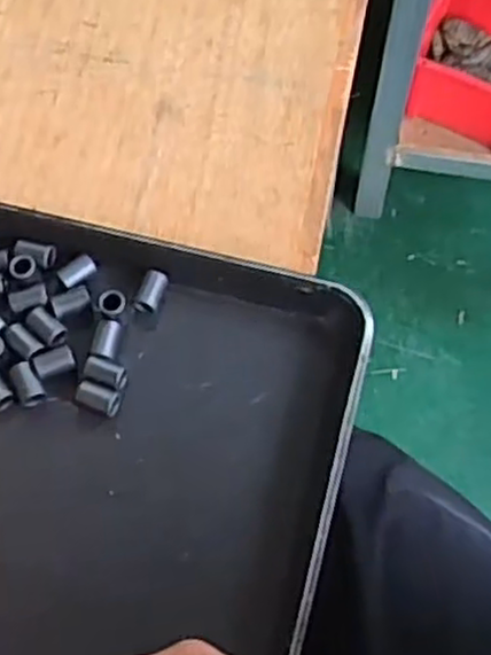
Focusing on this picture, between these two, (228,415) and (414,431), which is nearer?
(228,415)

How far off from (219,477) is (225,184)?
6.68 inches

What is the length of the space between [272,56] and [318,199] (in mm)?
105

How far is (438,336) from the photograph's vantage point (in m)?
1.246

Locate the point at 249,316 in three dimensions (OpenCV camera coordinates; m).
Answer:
(0.002, -0.006, 0.446)

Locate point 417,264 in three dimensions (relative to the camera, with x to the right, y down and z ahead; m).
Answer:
(0.258, -0.096, 1.280)

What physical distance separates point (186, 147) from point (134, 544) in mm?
230

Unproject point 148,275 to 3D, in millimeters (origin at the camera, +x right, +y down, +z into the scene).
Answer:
(-52, -27, 441)

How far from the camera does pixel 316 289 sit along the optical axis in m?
0.430

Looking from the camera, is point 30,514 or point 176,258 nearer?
point 30,514

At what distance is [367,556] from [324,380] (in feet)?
0.312

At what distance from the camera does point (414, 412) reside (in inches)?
47.32

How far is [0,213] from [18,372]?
93 mm

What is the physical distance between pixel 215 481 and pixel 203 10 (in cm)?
30.0

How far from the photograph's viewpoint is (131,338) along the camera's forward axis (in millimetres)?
443

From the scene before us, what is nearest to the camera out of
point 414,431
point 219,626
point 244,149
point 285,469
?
point 219,626

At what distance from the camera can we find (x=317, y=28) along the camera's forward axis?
52.2cm

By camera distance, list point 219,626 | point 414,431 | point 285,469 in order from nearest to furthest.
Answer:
point 219,626 → point 285,469 → point 414,431

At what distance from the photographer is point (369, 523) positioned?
17.74 inches

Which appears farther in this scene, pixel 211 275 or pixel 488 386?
pixel 488 386

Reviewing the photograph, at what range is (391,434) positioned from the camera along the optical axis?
1174mm

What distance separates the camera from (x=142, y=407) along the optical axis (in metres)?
0.435

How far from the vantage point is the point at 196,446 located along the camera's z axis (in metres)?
0.432
